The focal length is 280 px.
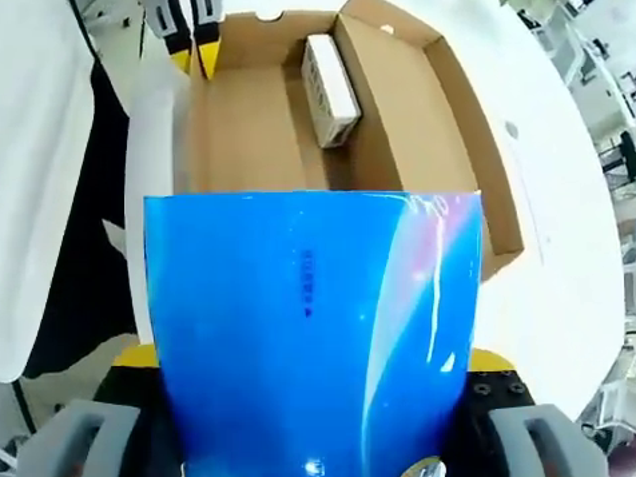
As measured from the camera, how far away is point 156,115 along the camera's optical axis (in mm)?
264

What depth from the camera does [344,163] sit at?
298 mm

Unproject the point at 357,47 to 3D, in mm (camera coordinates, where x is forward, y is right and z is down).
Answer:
(228, 41, -185)

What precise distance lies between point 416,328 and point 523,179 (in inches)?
18.60

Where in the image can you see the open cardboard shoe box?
(257, 130)

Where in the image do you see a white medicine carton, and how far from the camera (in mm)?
(329, 91), 239 mm

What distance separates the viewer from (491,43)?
0.47 m

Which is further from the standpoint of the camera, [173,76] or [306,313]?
[173,76]

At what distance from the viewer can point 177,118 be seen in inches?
10.62

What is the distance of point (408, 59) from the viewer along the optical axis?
0.915ft

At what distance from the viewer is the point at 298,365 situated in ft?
0.21

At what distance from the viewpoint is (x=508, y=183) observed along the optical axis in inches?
10.24

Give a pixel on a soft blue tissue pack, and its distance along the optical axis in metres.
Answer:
[311, 350], 0.063 metres

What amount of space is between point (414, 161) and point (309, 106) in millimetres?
148

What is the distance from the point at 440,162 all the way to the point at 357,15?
190 millimetres

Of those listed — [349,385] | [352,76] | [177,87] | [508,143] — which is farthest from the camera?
[508,143]

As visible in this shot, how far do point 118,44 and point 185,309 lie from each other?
5.947 feet

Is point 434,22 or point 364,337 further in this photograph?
point 434,22

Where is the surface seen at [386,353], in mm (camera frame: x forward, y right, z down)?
(64, 17, 28)

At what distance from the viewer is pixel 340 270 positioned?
0.06m
